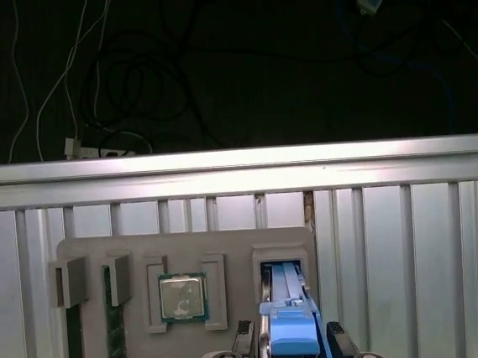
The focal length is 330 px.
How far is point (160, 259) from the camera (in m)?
0.26
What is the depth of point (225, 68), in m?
1.09
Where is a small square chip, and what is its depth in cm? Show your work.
Position in the image: (183, 301)
Endpoints: (181, 274), (184, 320)
Span in pixels = √((184 - 181)² + (320 - 274)²) = 46 px
True span ≈ 3.6 cm
Depth = focal length · true span / span in pixels = 330 · 3.6 / 46 = 25.8 cm
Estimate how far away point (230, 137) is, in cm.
109.5
